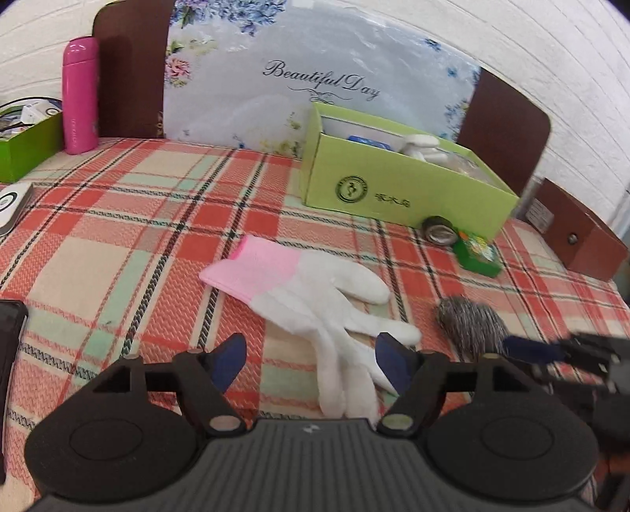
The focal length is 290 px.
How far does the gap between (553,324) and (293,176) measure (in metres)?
0.40

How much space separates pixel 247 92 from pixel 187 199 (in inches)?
8.24

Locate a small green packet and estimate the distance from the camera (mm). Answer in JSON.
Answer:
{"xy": [477, 252], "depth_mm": 313}

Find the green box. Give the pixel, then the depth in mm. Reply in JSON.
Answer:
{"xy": [394, 189], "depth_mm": 308}

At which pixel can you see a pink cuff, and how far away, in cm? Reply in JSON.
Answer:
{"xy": [260, 269], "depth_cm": 22.2}

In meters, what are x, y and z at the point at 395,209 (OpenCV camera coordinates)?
(0.099, -0.066, 0.326)

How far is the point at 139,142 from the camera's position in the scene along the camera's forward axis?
0.37m

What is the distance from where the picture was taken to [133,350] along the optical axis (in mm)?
158

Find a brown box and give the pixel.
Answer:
(579,236)

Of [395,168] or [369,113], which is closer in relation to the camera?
[395,168]

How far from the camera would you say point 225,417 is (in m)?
0.06

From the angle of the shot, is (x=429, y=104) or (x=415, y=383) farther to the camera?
(x=429, y=104)

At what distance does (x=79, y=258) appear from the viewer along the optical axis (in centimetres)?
19.4

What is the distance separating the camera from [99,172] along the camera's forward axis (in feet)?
0.95

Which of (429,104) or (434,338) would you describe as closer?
(434,338)

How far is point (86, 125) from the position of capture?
0.32m

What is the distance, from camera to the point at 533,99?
0.36 m

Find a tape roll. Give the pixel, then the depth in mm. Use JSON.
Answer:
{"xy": [439, 230], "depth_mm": 325}

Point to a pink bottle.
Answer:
(81, 95)

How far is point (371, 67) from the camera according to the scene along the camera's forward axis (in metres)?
0.35

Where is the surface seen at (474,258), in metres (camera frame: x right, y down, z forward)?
(0.191, -0.009, 0.303)

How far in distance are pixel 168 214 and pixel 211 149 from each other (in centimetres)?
18.2
